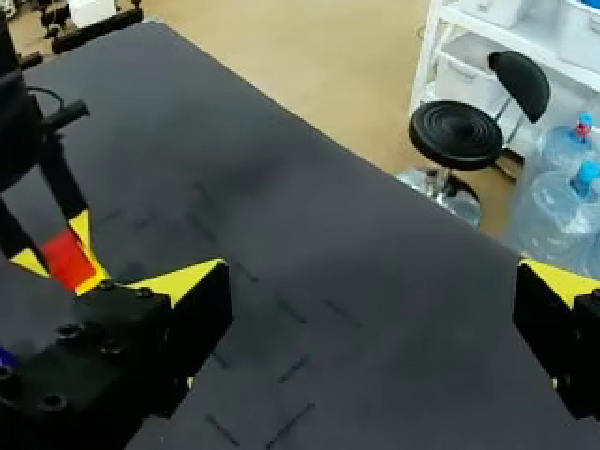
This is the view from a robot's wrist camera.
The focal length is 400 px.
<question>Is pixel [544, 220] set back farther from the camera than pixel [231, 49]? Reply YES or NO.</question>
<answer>NO.</answer>
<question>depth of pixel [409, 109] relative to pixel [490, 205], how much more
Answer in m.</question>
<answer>0.26 meters.</answer>
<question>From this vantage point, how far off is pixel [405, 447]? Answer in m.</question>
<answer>0.29 meters.</answer>
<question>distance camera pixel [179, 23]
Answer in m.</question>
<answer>2.40 meters.</answer>
